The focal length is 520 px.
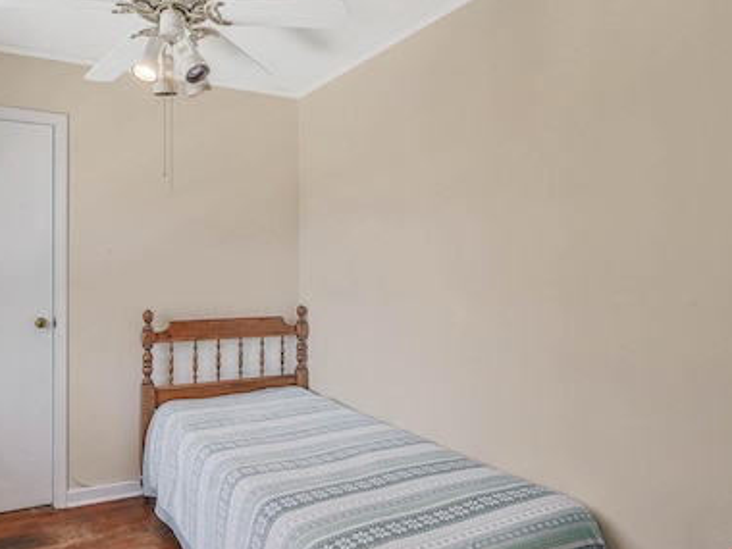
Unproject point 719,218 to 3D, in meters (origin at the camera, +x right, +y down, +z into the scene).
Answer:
(0.93, -0.16, 1.63)

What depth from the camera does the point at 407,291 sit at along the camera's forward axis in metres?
2.66

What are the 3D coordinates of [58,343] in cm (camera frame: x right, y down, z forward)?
(-169, 39, 262)

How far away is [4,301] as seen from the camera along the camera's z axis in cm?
247

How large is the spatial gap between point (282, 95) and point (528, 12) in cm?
179

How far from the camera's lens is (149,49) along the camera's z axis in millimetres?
1776

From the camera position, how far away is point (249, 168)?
329cm

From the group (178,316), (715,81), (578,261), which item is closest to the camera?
(715,81)

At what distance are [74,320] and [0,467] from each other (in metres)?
0.85

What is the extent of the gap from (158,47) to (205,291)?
1.65 meters

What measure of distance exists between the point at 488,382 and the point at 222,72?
222 centimetres

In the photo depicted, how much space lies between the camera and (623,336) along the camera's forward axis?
1.85 m

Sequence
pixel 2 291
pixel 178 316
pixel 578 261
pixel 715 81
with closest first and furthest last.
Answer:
pixel 715 81, pixel 578 261, pixel 2 291, pixel 178 316

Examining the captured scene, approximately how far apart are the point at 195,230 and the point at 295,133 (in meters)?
0.98

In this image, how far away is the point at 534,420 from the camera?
2102 millimetres

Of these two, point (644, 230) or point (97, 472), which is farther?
point (97, 472)

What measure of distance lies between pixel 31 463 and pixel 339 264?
2047 mm

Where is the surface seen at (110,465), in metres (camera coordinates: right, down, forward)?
(-1.48, 1.10, 2.83)

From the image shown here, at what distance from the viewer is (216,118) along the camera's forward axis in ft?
10.3

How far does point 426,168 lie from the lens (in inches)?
99.9

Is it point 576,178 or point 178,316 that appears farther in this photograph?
point 178,316

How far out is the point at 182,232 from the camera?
3037 millimetres

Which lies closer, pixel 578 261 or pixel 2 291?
pixel 578 261
